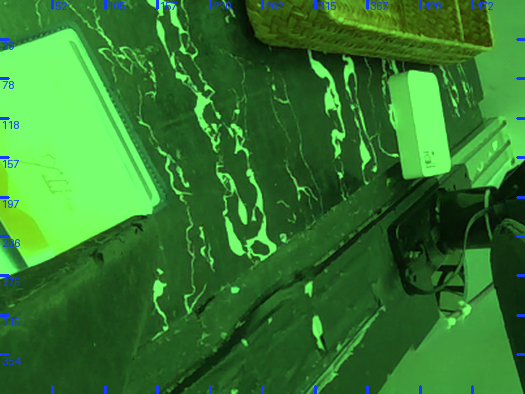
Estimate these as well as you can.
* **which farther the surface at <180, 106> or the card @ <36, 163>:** the surface at <180, 106>
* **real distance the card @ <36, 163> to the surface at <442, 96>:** 49.9cm
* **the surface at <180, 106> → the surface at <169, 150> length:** 2.8cm
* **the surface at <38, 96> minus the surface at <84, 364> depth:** 13.7cm
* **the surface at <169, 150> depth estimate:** 32.6cm
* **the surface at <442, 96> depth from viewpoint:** 63.1cm
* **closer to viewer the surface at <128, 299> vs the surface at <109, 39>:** the surface at <128, 299>
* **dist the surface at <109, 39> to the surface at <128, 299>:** 20.5cm
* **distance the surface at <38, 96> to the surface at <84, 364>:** 16.7cm
